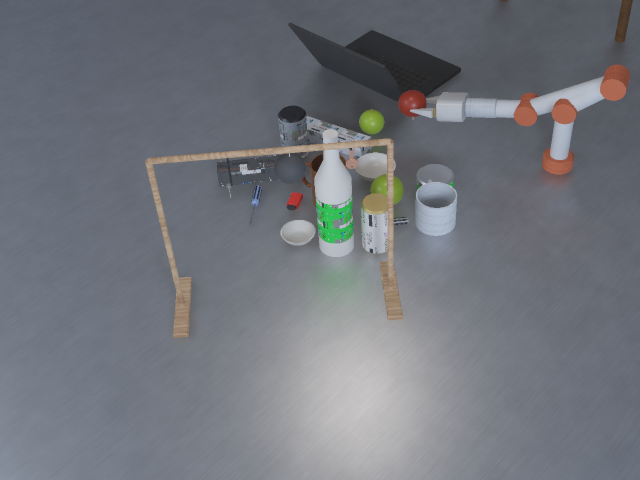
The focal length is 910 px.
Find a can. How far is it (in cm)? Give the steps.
Pixel: (293, 127)
Opposite edges: (279, 127), (306, 124)
Size in pixels = sqrt((306 - 279)^2 + (127 - 124)^2) = 27 px
Real size ≈ 6.6 cm
Depth = focal length * real size / size in pixels = 910 * 6.6 / 27 = 222.4 cm
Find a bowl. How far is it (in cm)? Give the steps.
Pixel: (298, 232)
Opposite edges: (281, 233), (314, 233)
Size in pixels = 314 - 281 = 33 px
Real size ≈ 7.3 cm
Depth = focal length * real size / size in pixels = 910 * 7.3 / 33 = 201.3 cm
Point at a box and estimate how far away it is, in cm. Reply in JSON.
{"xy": [248, 170], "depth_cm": 212.2}
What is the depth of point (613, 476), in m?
1.532
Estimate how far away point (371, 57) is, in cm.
249.2
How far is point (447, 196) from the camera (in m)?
2.003
